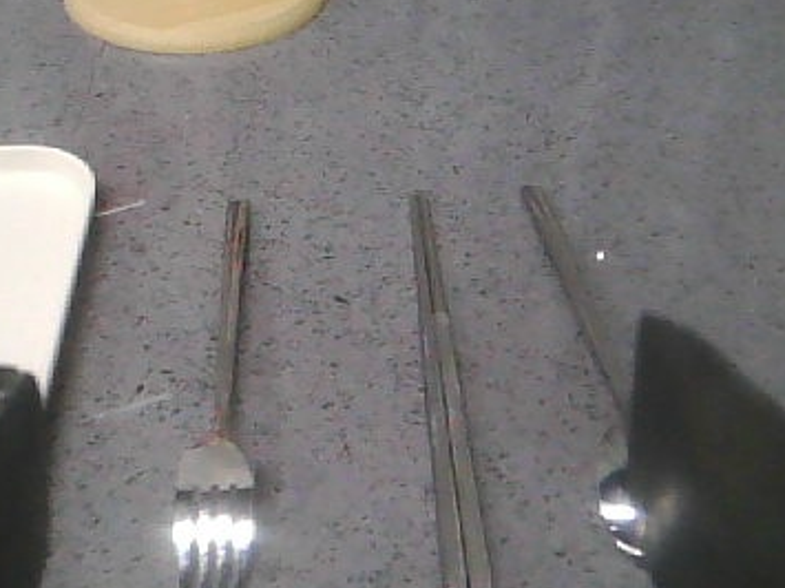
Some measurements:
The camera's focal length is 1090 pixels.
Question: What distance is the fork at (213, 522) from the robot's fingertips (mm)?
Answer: Roughly 233 mm.

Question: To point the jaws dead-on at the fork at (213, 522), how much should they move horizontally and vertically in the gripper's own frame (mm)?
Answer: 37 mm left, then 154 mm down.

